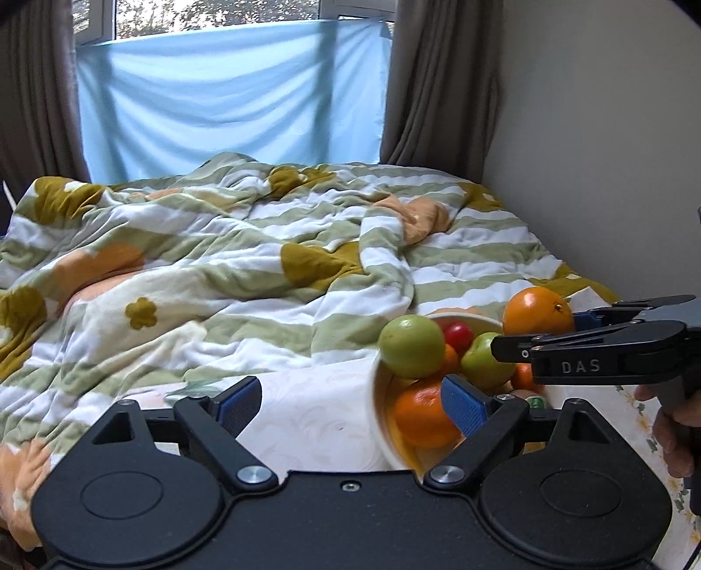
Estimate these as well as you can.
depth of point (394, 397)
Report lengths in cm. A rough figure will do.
Close to 26 centimetres.

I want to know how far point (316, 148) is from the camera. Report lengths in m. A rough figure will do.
Looks like 1.27 metres.

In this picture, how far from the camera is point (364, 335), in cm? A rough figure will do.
49 centimetres, roughly.

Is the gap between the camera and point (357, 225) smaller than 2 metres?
Yes

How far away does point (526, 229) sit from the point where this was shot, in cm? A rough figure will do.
85 centimetres from the camera.

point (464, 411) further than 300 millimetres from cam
No

